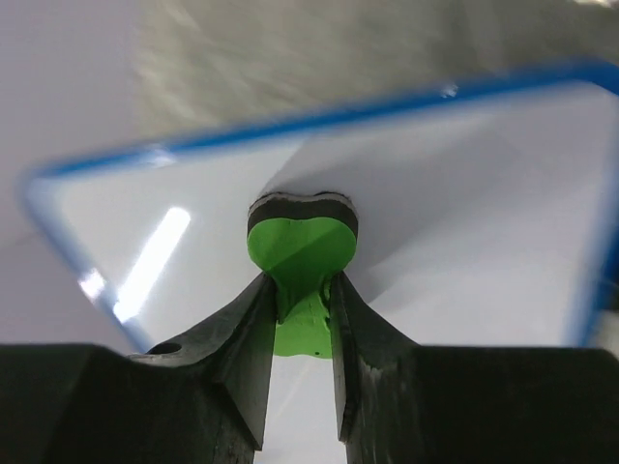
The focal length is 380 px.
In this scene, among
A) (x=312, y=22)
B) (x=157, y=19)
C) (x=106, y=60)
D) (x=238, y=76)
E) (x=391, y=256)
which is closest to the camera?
(x=391, y=256)

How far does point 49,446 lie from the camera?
0.096 ft

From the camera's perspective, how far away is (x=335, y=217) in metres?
0.118

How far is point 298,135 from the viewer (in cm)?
11.9

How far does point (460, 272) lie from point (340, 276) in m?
0.049

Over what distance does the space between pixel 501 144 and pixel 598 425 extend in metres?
0.102

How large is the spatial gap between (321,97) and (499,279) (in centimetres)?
15.1

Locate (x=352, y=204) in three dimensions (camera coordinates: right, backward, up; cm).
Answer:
(1.2, -12.8, 0.9)

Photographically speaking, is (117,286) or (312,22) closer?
(117,286)

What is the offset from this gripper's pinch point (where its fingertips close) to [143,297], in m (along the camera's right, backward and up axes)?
(-0.071, -0.017, -0.011)

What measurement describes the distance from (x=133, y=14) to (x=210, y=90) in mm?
92

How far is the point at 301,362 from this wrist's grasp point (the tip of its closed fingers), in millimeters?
62

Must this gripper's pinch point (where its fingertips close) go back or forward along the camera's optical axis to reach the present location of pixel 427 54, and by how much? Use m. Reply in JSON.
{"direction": "forward", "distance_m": 0.020}

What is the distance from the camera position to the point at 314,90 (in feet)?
0.772

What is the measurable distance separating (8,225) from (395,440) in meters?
0.730

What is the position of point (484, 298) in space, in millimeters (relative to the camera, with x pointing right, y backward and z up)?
(66, -150, -27)

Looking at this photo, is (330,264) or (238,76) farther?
(238,76)

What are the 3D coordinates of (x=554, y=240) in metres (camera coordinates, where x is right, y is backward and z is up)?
(0.084, -0.133, -0.004)

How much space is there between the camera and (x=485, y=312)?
15.4 centimetres

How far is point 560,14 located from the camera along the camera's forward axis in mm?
128

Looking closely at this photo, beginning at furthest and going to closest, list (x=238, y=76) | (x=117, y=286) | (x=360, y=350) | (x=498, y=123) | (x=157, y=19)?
(x=157, y=19)
(x=238, y=76)
(x=117, y=286)
(x=498, y=123)
(x=360, y=350)

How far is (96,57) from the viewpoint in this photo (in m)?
0.347

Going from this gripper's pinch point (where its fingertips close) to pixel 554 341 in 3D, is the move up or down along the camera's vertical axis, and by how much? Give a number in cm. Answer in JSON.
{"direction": "down", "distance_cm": 2.9}

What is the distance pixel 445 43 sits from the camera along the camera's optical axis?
0.161 metres

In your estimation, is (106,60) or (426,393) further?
(106,60)

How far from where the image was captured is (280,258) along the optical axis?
0.125m

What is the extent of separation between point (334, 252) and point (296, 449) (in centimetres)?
18.4
